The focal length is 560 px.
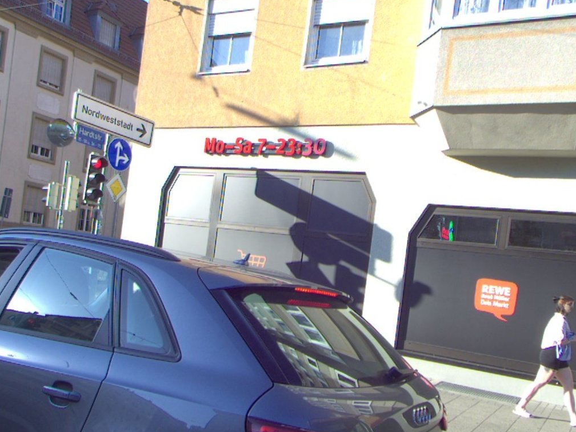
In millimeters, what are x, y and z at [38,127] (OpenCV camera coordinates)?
(-12742, -4290, 29368)

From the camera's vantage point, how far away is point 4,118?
90.6 feet

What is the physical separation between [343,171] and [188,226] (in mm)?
3675

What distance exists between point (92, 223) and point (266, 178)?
24101 millimetres

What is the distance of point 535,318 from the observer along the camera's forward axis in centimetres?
847

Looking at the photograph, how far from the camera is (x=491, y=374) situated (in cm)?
856

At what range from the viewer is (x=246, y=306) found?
220cm

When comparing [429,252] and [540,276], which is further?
[429,252]

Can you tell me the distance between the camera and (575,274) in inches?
327

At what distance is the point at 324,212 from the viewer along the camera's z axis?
10.4 meters

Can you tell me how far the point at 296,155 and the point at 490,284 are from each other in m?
4.17

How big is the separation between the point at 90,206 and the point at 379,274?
1030 inches

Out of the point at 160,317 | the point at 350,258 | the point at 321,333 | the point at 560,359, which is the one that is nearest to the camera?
the point at 321,333

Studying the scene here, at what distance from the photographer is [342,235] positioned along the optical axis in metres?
10.2

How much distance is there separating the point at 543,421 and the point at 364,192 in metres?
4.67

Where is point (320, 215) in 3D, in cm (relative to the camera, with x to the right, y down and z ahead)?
(60, 0, 1046)

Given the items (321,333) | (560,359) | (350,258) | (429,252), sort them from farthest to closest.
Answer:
(350,258) > (429,252) > (560,359) > (321,333)

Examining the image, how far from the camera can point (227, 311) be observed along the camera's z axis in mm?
2096

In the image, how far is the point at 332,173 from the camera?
10.5m

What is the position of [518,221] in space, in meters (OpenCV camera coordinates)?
(3.56, 0.09, 8.78)

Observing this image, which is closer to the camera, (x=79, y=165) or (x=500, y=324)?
(x=500, y=324)

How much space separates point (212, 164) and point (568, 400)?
7.74 metres
